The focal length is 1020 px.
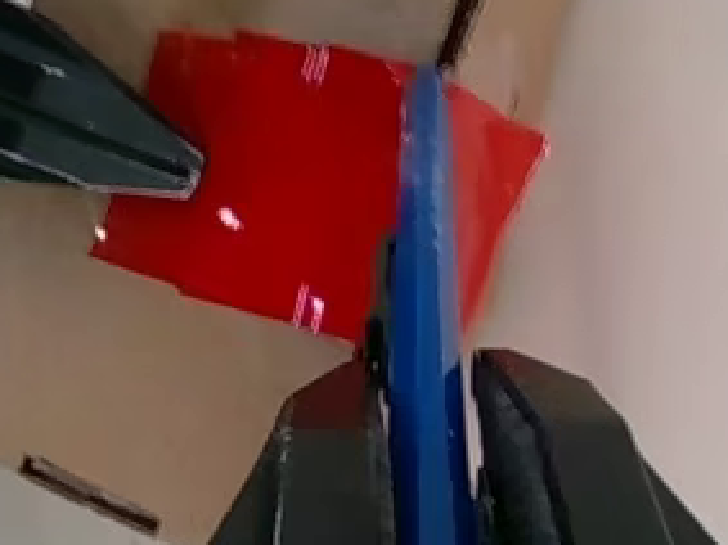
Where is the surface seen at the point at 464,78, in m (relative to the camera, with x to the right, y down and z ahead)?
(0.017, -0.033, 0.171)

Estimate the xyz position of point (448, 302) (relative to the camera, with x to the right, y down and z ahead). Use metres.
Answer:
(0.008, 0.003, 0.091)

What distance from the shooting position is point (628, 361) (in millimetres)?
216

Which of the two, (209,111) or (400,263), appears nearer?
(400,263)

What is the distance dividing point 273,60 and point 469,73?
34 mm

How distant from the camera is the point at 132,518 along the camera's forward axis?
18.6 cm

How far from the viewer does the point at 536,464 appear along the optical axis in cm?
7.3

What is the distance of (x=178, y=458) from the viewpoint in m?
0.18

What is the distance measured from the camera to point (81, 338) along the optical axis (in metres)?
0.19

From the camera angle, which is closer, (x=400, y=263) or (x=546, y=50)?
(x=400, y=263)

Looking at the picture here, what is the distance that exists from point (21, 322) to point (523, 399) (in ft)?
0.47

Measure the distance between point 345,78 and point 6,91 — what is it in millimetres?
59

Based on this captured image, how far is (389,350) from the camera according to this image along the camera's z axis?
0.277 ft

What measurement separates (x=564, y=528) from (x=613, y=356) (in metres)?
0.16

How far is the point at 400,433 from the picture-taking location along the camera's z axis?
0.254 feet

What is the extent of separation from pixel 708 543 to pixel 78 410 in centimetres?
14.7

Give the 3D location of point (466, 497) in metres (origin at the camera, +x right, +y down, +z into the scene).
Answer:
(0.008, 0.016, 0.074)

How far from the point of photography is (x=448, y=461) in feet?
0.25

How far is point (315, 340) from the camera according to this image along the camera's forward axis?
0.563 ft
